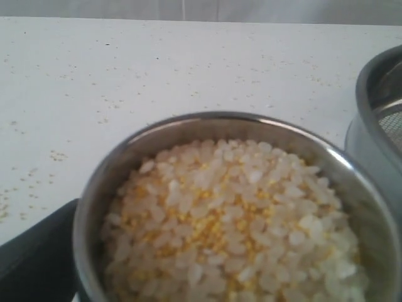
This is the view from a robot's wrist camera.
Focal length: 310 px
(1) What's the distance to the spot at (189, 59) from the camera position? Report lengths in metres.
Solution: 0.293 m
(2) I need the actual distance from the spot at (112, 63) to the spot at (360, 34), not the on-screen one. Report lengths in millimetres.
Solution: 283 mm
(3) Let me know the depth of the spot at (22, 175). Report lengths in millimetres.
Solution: 167 mm
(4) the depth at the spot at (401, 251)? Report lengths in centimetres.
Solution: 7.7 cm
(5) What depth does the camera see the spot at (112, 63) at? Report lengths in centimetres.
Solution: 27.7 cm
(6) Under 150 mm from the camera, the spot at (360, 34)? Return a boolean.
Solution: False
